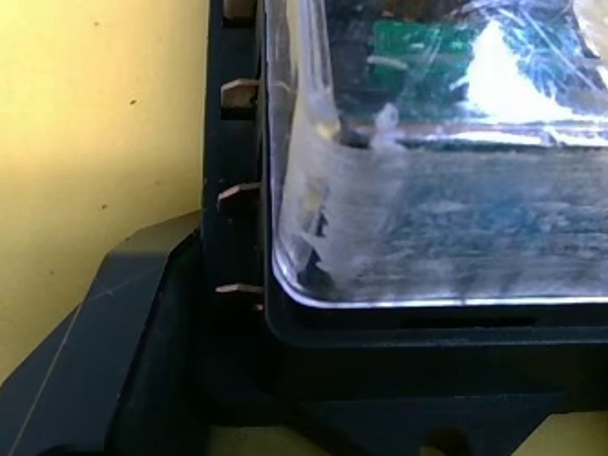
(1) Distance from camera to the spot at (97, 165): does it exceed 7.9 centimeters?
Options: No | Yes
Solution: Yes
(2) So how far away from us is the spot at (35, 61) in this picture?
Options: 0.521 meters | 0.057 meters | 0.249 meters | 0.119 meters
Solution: 0.119 meters
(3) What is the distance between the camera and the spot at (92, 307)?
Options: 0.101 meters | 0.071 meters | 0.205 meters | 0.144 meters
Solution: 0.071 meters
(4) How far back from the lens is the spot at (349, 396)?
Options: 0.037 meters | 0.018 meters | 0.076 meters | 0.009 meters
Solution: 0.076 meters
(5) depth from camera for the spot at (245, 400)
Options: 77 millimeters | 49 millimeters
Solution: 77 millimeters
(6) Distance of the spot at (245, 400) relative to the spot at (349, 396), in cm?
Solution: 1.1 centimeters
